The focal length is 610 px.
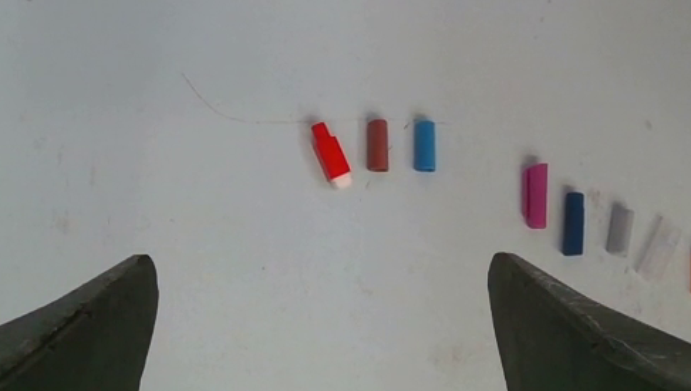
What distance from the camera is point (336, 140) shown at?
360 millimetres

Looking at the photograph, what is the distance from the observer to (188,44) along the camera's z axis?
1.169ft

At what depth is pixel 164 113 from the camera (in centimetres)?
34.7

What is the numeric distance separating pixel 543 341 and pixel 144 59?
301mm

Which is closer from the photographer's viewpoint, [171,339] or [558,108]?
[171,339]

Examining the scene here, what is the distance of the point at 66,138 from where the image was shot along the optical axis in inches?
13.05

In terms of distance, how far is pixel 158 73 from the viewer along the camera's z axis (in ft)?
1.147

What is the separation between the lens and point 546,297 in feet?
0.364

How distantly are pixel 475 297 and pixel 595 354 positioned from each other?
11.55 inches

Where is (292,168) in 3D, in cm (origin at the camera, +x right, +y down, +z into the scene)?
(-3.2, -1.6, 36.1)

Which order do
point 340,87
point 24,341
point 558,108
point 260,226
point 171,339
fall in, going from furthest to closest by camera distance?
point 558,108 → point 340,87 → point 260,226 → point 171,339 → point 24,341

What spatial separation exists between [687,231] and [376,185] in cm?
22.5

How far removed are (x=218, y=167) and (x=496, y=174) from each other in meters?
0.176

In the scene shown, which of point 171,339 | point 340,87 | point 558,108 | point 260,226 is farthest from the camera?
point 558,108

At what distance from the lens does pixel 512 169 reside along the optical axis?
0.397m

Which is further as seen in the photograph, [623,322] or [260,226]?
[260,226]

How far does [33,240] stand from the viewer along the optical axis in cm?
32.0

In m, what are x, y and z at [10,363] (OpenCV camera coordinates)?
(-0.045, 0.023, 0.081)

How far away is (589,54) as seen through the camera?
1.394 ft

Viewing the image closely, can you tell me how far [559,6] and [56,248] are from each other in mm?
357

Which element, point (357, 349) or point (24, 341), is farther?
point (357, 349)

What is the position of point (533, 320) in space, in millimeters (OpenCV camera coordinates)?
(36, 24, 117)

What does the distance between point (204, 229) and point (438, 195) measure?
0.144 metres
